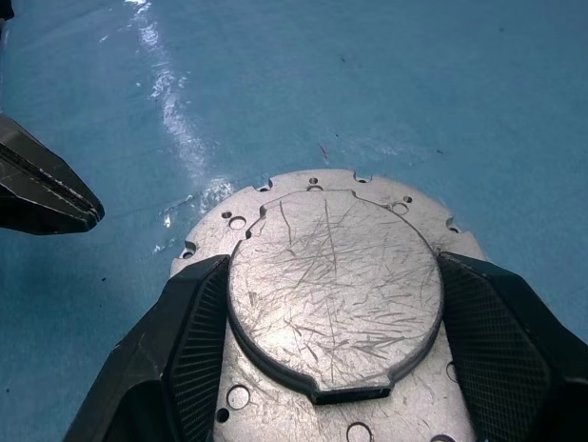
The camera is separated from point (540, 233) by 6.4 in.
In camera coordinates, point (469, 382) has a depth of 3.1 in.
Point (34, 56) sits 10.1 in from the camera.
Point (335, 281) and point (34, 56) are 11.1 in apart.
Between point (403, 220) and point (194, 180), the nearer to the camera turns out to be point (403, 220).
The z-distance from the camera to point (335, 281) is 3.7 in.
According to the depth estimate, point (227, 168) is 7.2 in from the camera.
